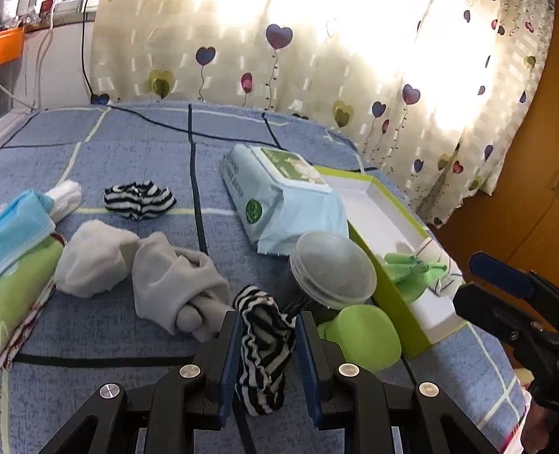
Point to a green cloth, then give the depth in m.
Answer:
(411, 266), 0.251 m

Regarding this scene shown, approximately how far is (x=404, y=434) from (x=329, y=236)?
0.165 meters

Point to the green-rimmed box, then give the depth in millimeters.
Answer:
(393, 303), 239 millimeters

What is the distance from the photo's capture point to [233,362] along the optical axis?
0.278 feet

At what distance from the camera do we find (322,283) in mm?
175

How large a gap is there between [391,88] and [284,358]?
0.699 m

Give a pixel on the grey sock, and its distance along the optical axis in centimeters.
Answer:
(176, 282), 14.7 centimeters

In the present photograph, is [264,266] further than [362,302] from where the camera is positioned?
Yes

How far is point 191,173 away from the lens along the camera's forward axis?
32.2 centimetres

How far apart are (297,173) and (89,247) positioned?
0.192 metres

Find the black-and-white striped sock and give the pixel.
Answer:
[262, 346]

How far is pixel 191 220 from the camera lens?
260mm

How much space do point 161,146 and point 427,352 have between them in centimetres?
42.3

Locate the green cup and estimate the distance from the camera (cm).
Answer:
(362, 336), 14.9 cm

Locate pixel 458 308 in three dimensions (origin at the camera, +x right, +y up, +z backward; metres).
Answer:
(0.089, -0.038, -0.106)

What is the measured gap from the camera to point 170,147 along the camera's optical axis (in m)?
0.348

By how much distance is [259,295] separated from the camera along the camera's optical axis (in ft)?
0.553

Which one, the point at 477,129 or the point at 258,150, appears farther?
the point at 477,129

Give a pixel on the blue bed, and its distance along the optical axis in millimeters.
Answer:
(65, 399), 99 millimeters

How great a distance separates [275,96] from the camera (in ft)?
1.998

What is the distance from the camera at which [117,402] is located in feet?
0.172

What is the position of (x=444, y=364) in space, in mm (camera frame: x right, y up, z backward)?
(184, -144, -223)

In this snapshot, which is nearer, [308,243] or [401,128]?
[308,243]
